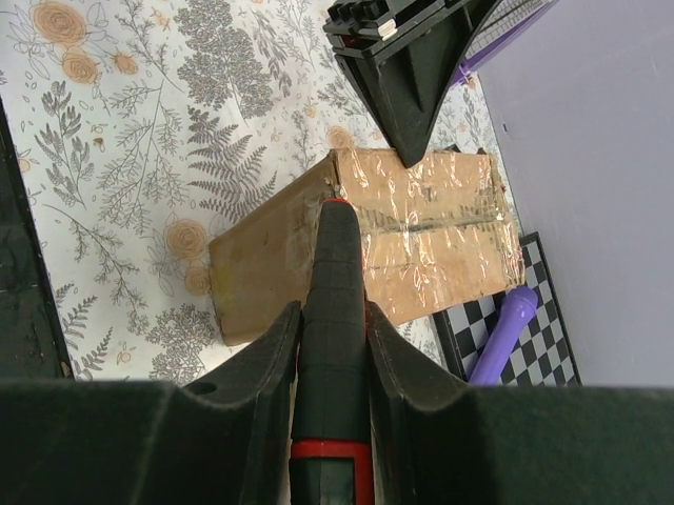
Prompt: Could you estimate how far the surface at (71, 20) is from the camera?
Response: 363mm

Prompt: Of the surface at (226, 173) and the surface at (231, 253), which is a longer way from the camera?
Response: the surface at (226, 173)

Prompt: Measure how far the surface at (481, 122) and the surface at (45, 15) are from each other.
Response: 632mm

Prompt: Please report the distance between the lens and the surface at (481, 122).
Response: 730mm

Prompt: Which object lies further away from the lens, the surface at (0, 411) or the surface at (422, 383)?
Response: the surface at (422, 383)

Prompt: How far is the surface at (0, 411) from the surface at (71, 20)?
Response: 450mm

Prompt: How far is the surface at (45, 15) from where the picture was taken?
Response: 352mm

